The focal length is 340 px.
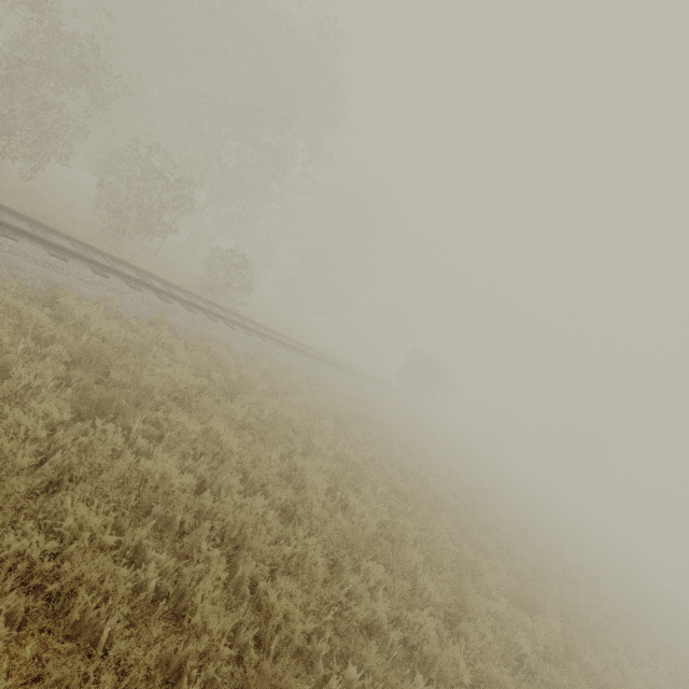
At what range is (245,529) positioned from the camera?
14.8 ft

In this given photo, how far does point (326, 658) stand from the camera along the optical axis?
4.20m

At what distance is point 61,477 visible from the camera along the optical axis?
3.94 meters

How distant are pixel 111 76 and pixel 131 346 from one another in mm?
13281

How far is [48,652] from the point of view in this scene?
2.72 metres

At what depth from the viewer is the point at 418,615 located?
18.0 feet

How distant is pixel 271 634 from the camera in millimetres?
3758

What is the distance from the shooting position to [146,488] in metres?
4.19

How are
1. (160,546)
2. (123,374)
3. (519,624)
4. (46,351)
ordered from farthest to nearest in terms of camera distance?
(519,624) → (123,374) → (46,351) → (160,546)

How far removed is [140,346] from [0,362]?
11.8 feet

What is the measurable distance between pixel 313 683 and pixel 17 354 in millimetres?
6047

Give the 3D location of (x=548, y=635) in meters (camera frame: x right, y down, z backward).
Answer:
(4.26, 6.09, -7.20)

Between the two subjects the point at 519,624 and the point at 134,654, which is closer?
the point at 134,654

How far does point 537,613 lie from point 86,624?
378 inches

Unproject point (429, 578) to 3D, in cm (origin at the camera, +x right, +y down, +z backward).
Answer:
(148, 411, -605)

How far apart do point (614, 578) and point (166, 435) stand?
84.9 feet

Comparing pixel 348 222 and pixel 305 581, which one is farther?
pixel 348 222

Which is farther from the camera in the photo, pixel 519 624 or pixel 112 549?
pixel 519 624

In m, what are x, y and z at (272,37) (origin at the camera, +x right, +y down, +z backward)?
(-4.11, -17.66, -19.80)

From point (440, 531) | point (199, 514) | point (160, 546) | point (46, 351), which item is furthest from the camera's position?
point (440, 531)
